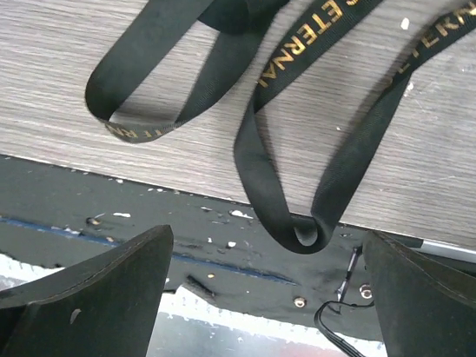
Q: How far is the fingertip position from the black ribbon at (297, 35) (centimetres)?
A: Approximately 11cm
